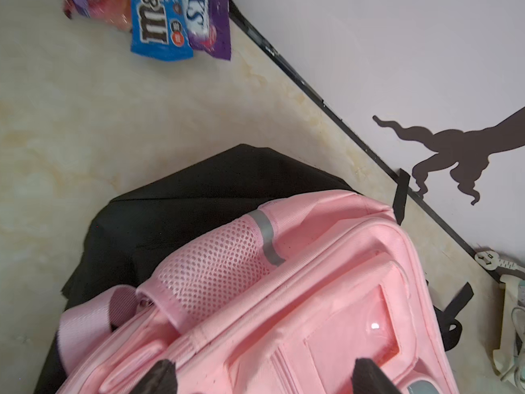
Q1. How far are the pincers' tips from the pink webbing strap near (88, 319) in millimetres?
A1. 115 mm

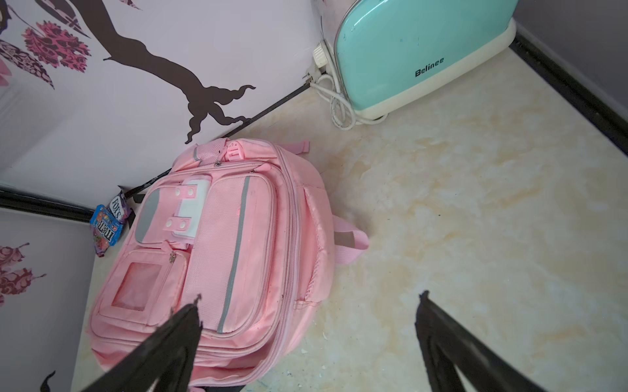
Q2. How far are the pincers' tips from the pink backpack near (230, 238) in millimetres?
A2. 288 mm

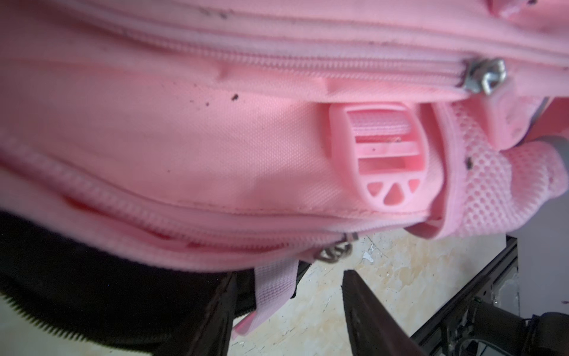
Q3. How far are the pincers' tips from the pink buckle near (380, 147) in millimetres?
A3. 72 mm

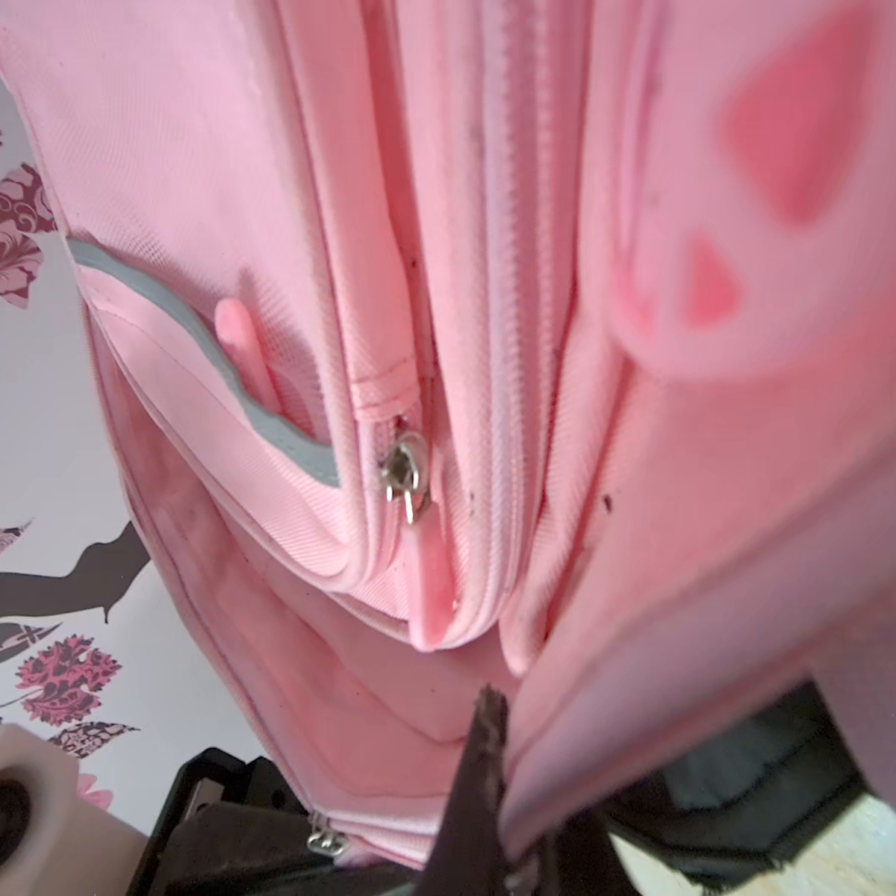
Q4. How far are the pincers' tips from the zipper slider near (324, 841) in millimetres?
A4. 98 mm

